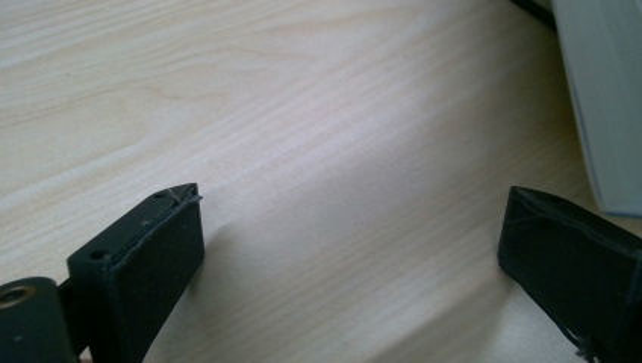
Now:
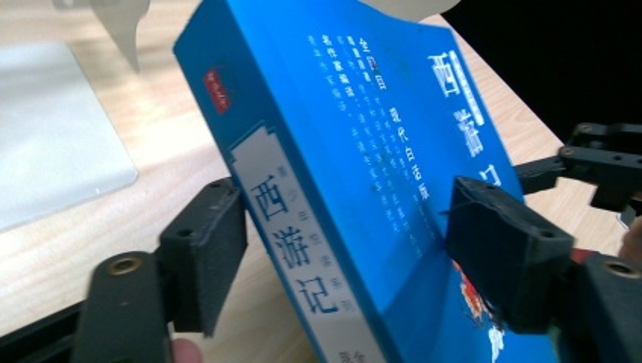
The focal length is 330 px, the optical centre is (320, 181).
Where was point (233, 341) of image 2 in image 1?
[366, 17]
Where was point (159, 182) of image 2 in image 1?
out of view
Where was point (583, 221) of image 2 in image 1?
out of view
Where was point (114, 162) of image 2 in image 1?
out of view
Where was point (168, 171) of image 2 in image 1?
out of view
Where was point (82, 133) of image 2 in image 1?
out of view
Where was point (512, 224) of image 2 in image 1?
on the gripper
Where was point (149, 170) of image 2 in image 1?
out of view
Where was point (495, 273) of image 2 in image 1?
on the gripper
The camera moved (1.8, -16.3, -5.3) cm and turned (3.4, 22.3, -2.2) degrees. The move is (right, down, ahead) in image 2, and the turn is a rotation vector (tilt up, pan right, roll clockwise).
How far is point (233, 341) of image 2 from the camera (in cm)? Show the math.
In image 1: (366, 17)
Lens distortion: small
Corrected for the turn = (366, 17) rotated by (-3.4, -22.3, 2.2) degrees = (242, 38)
Disparity in y = 38 - 341 = -303 px
Pixels from centre = 38 - 181 = -143 px
Depth = (focal length · move down - pixels from centre · move ahead) / disparity = (330 · (-16.3) - (-143) · (-5.3)) / (-303) = (-5379 - 757.9) / (-303) = -6136.9 / (-303) = 20.3 cm
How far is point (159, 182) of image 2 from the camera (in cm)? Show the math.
In image 1: out of view, so can't triangulate
Depth ≈ 23.2 cm
